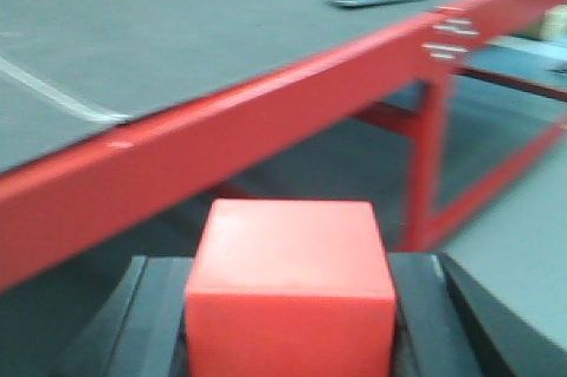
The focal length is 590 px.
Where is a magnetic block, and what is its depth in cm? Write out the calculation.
Position in the image: (288, 326)
Endpoints: (184, 318), (395, 318)
Apparent size = 395 - 184 = 211 px
Real size ≈ 3.4 cm
Depth = focal length · real size / apparent size = 590 · 3.4 / 211 = 9.5 cm
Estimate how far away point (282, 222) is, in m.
0.114
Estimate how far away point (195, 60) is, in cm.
82.0
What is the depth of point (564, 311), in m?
1.375
